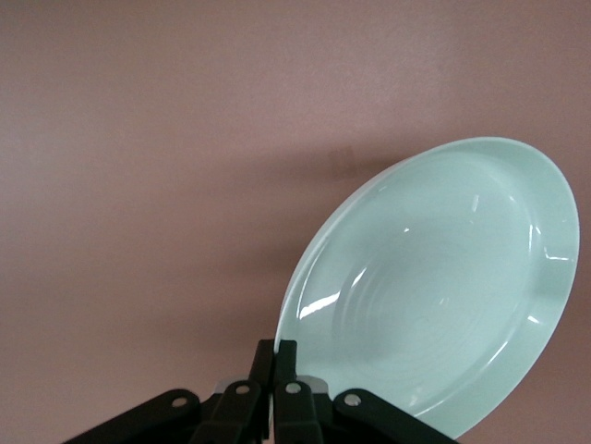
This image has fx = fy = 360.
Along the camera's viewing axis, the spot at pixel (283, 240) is 361 mm out.
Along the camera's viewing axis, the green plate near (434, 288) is 184 mm out.
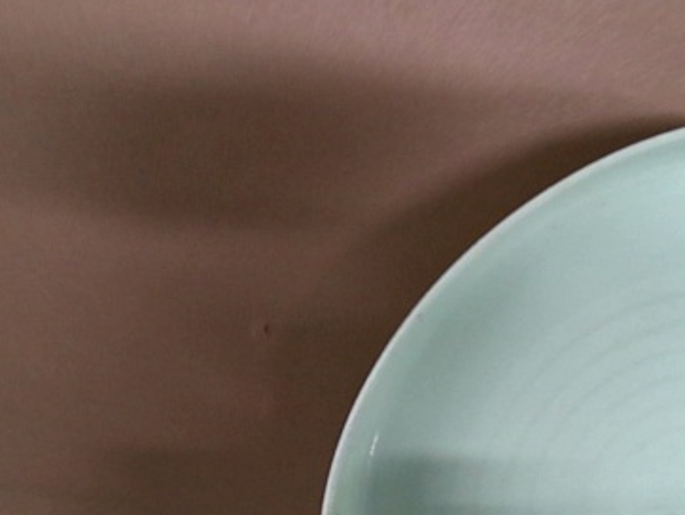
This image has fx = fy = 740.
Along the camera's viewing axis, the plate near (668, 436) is 180 mm out.
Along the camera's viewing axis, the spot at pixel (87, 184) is 166 mm out.
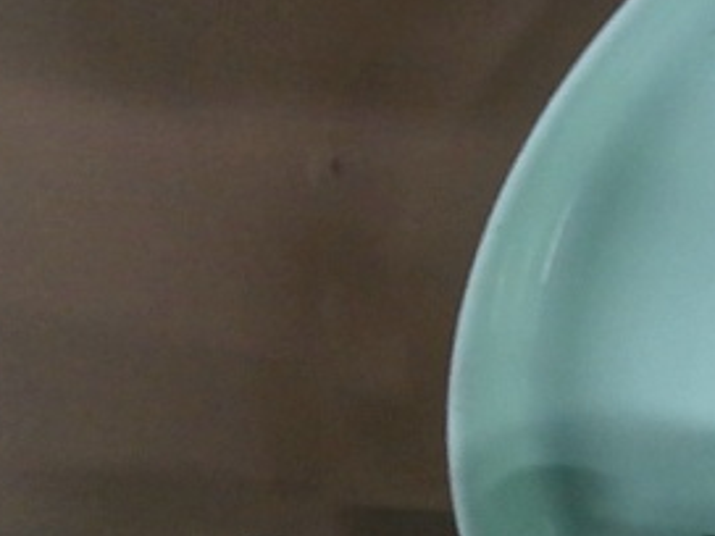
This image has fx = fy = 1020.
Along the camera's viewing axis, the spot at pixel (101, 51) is 141 mm out.
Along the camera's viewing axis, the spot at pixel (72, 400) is 164 mm out.
